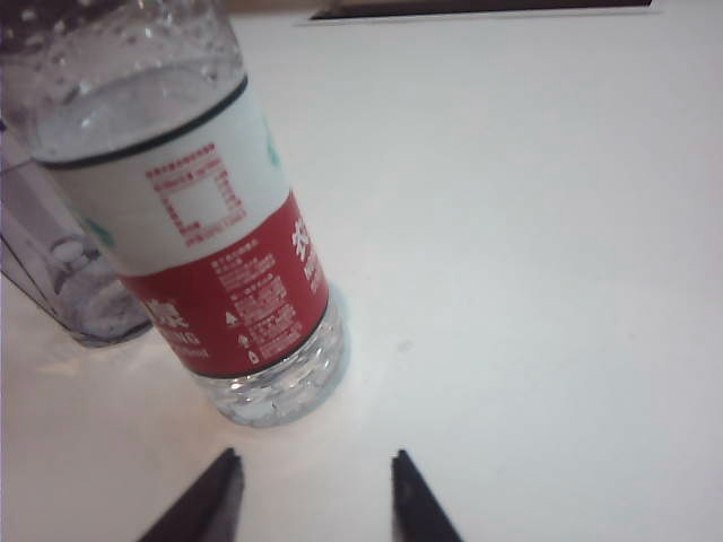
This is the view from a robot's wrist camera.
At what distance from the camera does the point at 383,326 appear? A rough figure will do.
23cm
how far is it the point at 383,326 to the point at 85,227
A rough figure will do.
13cm
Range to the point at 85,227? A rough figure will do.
14cm
